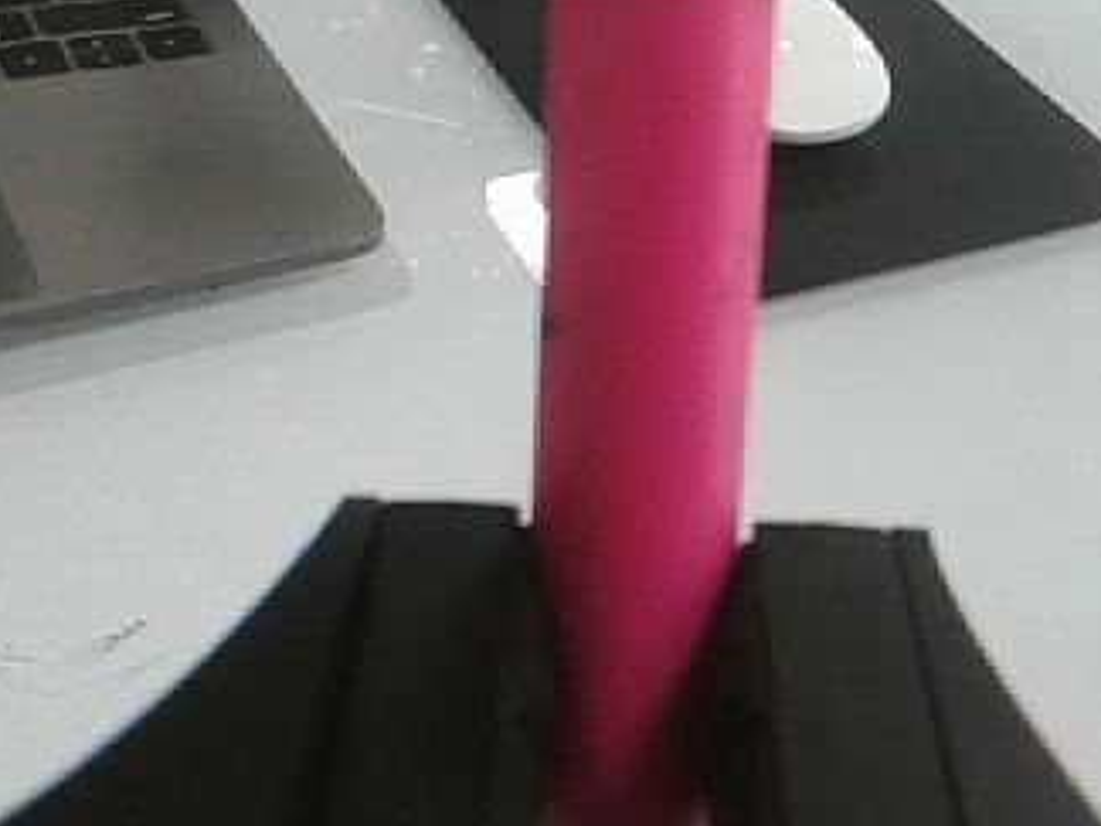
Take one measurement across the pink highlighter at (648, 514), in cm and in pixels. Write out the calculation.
Real size ≈ 1.3 cm
Opposite edges: (535, 509), (738, 519)
Size in pixels = sqrt((738 - 535)^2 + (519 - 509)^2) = 203 px
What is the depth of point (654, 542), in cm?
10.5
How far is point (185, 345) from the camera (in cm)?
38.5
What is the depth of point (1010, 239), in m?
0.46
